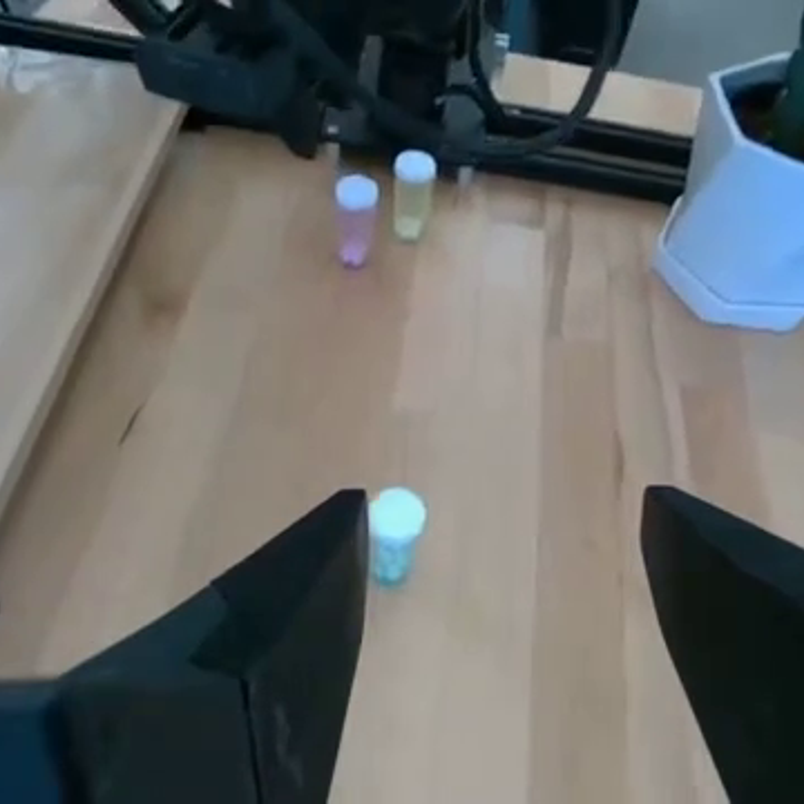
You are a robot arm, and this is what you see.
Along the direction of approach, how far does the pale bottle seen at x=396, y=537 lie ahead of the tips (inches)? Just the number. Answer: 7.6
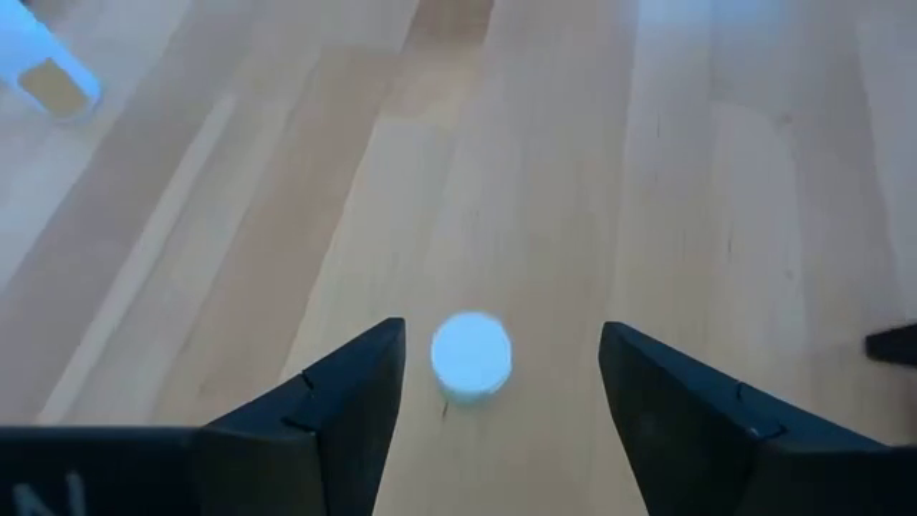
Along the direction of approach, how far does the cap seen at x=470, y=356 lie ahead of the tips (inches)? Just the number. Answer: 1.3
